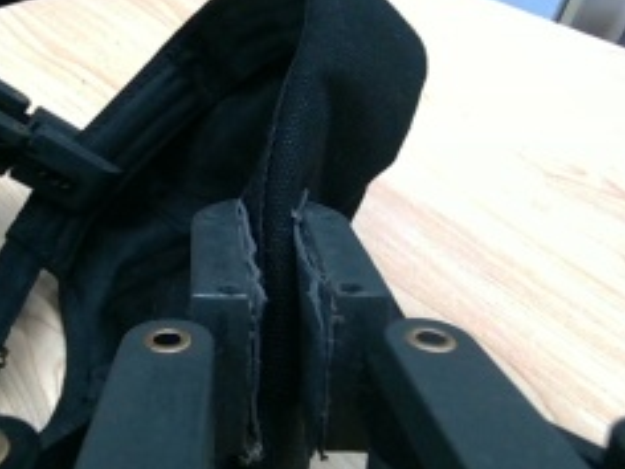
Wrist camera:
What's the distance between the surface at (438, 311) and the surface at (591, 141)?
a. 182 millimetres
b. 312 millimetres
a. 182 millimetres
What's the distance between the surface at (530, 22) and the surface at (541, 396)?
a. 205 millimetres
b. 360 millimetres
b. 360 millimetres
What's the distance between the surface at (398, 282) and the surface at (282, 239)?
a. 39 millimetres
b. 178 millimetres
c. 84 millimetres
b. 178 millimetres
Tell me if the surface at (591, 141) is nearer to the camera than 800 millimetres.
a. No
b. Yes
b. Yes
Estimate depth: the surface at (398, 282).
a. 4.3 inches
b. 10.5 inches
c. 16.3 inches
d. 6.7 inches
b. 10.5 inches
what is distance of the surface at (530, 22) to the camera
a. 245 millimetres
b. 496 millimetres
b. 496 millimetres
